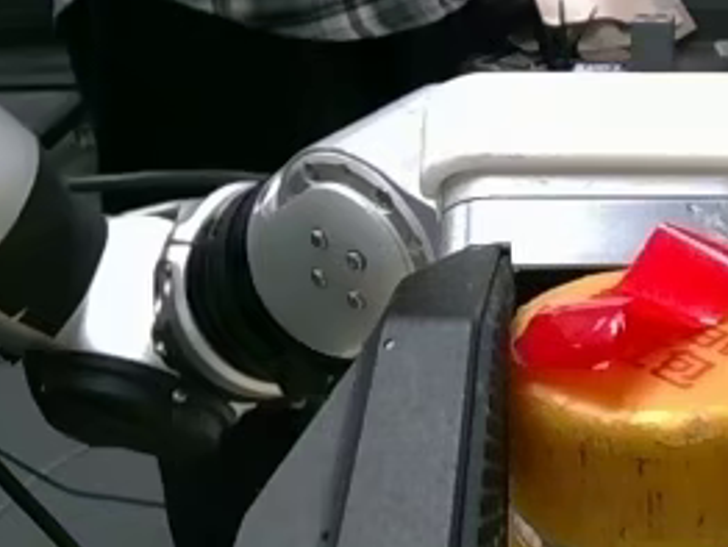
Tell me how far into the scene point column 584, row 459 sits, measured from the camera.

8.5 centimeters.

How far away does the point at pixel column 662, row 370 sit from the point where this was shot?

8.7 centimeters.

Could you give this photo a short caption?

Robot arm and gripper up close

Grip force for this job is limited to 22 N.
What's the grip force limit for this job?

The grip force limit is 22 N.

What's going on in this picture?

A dark gripper finger sits beside a rounded golden-yellow object with a shiny red piece on top, with a white and silver robot arm behind it and a person in a plaid garment in the background.

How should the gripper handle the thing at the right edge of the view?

Gently, with a light, steady grip

camera to point column 532, row 478 distance pls

9.0 centimeters.

In terms of distance to the camera, which is greater: point column 34, row 204 or point column 668, row 465?

Point column 34, row 204.

